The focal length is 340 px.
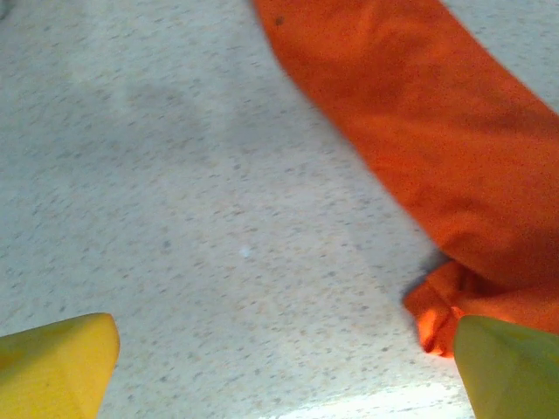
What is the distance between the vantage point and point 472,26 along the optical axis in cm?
31.2

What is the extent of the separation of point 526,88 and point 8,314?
43.8 centimetres

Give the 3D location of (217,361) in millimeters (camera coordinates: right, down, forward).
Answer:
(-48, 120, 266)

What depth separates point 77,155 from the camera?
0.919 feet

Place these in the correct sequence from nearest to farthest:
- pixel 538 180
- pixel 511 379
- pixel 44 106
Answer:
pixel 511 379
pixel 538 180
pixel 44 106

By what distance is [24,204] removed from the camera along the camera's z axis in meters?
0.273

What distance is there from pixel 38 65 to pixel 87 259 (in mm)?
173

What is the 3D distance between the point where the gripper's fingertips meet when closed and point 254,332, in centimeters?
18.9

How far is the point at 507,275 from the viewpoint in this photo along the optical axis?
248 millimetres

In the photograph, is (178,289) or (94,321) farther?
(178,289)

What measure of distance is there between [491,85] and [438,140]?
0.186ft

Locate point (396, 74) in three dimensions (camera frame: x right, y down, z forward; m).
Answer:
(0.094, -0.107, 0.269)

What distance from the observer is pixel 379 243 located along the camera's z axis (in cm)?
28.3

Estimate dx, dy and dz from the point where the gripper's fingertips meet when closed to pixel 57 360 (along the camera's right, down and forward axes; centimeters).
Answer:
(-4.8, -0.2, -2.2)

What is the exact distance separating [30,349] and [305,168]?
238mm

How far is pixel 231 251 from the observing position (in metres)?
0.277

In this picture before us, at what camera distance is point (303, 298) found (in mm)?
275

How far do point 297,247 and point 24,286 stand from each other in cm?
21.9

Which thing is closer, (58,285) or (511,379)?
(511,379)

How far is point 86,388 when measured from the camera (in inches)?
3.21

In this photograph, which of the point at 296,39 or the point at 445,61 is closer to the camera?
the point at 445,61

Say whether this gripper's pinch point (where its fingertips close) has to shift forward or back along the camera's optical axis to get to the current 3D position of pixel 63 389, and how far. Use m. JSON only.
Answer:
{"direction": "back", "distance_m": 0.019}

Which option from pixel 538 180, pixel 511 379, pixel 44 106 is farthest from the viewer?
pixel 44 106

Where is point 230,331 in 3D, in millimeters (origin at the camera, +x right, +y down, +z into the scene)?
(-39, 97, 269)

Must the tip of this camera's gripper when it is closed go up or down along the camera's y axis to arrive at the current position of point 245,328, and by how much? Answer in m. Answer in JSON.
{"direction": "down", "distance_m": 0.061}

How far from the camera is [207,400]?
0.859ft

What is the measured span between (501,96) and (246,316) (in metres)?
0.262
